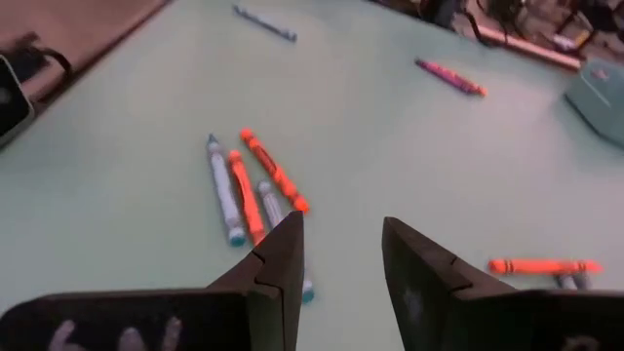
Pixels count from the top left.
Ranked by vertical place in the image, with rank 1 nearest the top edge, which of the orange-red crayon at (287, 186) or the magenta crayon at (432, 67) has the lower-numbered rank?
the magenta crayon
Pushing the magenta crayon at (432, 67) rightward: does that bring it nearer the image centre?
no
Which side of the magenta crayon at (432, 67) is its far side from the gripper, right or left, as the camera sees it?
right
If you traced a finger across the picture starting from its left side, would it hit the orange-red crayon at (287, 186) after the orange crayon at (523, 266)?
no
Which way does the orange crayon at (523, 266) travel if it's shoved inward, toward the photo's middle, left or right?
left
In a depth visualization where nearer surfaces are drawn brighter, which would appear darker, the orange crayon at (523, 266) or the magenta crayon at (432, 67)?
the magenta crayon
